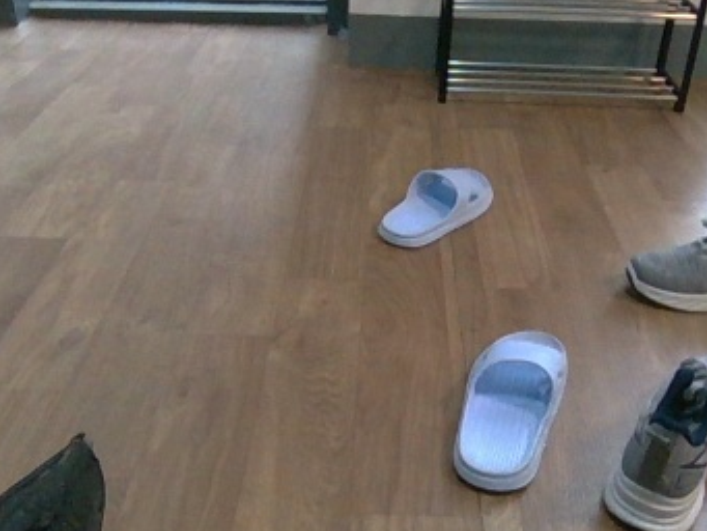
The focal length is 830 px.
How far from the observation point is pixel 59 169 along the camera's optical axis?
1.400 m

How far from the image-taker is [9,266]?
1.125 m

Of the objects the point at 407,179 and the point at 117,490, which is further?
the point at 407,179

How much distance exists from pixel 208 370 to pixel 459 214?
1.556 ft

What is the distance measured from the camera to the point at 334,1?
79.87 inches

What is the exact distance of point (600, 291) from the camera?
1.079 metres

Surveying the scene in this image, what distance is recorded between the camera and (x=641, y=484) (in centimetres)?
72.3

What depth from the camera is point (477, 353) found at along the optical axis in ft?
3.152

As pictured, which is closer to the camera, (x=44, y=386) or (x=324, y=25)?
(x=44, y=386)

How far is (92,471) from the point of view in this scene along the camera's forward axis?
0.315 feet

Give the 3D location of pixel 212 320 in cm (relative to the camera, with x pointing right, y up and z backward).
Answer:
(-17.2, -6.8, -101.3)

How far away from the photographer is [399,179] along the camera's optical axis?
1.365 metres

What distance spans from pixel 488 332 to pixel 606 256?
267 mm

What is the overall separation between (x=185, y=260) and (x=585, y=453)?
59.2 centimetres

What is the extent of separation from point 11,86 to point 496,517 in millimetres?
1463

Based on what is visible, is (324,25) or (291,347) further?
(324,25)

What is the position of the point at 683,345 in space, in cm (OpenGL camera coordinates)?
(39.3, -9.5, -98.0)

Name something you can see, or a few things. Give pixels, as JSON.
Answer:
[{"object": "shoe rack", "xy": [577, 3]}]
